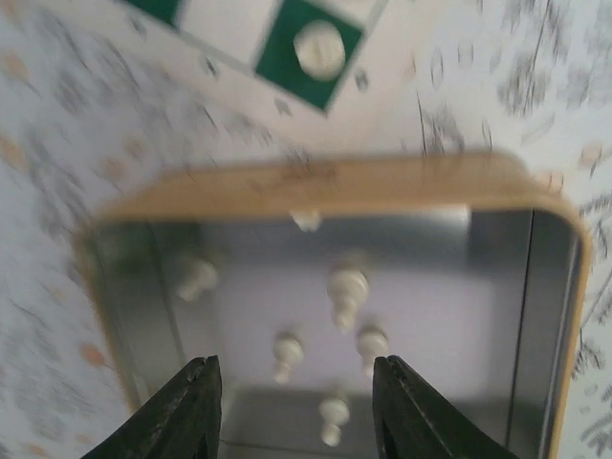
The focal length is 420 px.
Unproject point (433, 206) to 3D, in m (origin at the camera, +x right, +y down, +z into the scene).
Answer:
(0.039, -0.007, 0.128)

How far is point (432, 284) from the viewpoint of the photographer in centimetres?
19.9

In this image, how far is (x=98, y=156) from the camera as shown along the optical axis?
20.9cm

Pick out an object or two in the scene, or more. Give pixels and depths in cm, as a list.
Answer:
- gold-rimmed tin [331, 182]: 15.7 cm

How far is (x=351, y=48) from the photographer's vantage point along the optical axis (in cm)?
16.7

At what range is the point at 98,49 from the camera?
0.19m

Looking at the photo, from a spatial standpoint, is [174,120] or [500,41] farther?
[174,120]

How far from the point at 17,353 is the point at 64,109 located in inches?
7.37

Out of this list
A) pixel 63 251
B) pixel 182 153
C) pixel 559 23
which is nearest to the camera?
pixel 559 23

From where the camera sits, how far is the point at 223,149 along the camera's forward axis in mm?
195

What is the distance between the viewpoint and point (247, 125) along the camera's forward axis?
189 mm

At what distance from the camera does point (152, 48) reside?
0.18 m

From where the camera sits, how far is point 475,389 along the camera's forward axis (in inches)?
8.57

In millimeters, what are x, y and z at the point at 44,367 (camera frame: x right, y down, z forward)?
(-184, 97, 282)

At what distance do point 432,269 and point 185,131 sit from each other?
0.13 metres

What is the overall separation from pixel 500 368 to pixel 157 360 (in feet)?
0.58

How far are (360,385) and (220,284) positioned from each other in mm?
96

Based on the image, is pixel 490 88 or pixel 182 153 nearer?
pixel 490 88
